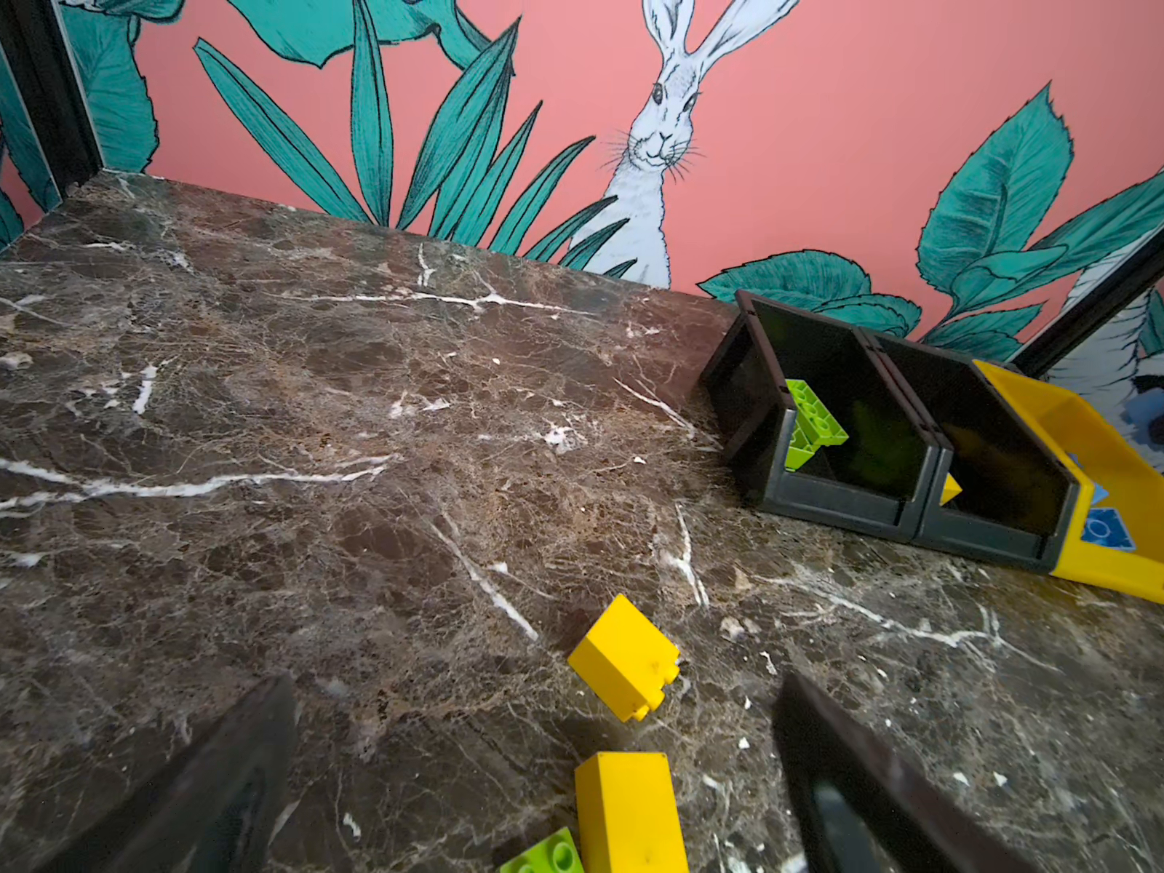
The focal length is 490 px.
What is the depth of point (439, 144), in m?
0.48
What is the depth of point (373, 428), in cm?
32.6
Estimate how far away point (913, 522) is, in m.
0.34
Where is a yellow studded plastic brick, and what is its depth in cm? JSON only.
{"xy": [623, 659], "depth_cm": 23.2}
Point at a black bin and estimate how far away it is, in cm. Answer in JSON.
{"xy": [836, 353], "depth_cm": 44.3}
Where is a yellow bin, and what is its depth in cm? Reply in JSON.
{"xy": [1093, 438], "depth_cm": 44.4}
